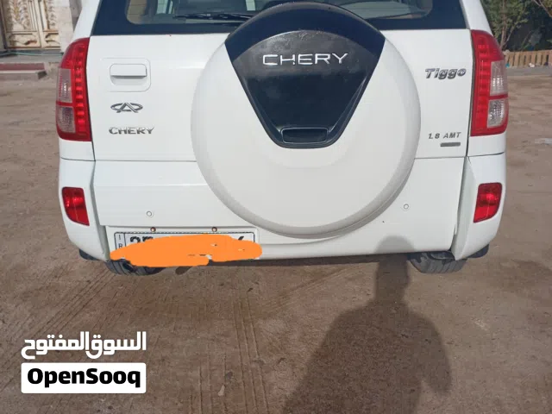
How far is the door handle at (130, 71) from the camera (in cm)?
194.5
